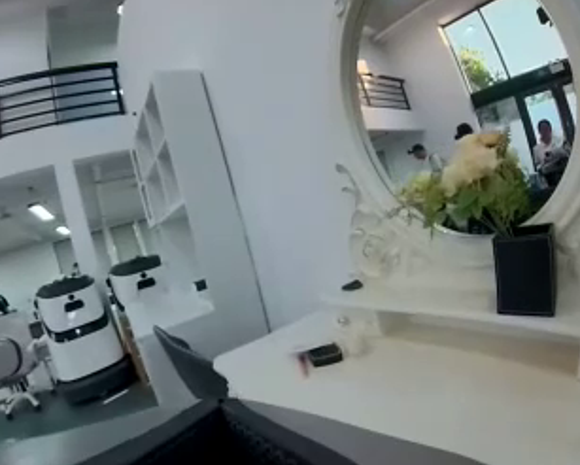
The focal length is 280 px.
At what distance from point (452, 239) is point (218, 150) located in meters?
1.07

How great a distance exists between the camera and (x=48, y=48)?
2.74 metres

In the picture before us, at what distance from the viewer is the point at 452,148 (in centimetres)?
49.0

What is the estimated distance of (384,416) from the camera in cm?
37.4

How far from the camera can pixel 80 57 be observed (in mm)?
3125

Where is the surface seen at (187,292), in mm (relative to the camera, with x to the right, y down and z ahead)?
(-660, 388, 1750)

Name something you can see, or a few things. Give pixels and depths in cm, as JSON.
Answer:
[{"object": "compact", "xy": [322, 358], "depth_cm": 56.1}]

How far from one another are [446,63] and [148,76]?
2284mm

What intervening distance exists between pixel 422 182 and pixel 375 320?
1.035ft

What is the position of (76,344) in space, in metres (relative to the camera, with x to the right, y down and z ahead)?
(-1.706, 0.907, 1.793)

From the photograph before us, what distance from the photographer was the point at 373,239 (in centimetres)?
71.1

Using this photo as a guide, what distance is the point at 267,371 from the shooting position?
0.59 m

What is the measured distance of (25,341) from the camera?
1.89m

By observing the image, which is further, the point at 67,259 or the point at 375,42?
the point at 67,259

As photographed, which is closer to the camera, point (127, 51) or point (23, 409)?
point (23, 409)

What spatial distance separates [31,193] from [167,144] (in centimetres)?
345.9

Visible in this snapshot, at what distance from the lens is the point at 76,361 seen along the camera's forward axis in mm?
1771

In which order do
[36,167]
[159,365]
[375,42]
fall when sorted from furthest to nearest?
[36,167], [159,365], [375,42]
